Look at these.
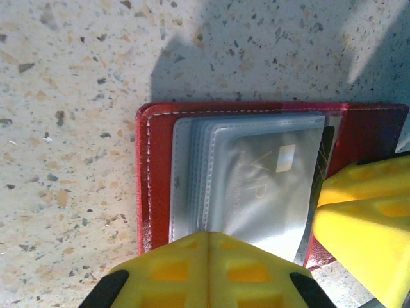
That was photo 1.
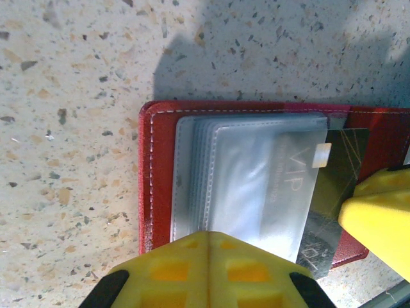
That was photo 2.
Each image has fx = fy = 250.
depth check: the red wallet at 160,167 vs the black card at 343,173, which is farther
The black card is the more distant one.
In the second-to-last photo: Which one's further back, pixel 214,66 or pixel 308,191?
It would be pixel 308,191.
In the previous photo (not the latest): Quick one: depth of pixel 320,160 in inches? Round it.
It's about 4in away.
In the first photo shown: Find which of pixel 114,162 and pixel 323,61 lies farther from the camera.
My answer is pixel 323,61.
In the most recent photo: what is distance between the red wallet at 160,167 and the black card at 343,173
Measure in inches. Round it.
About 3in, straight-line.
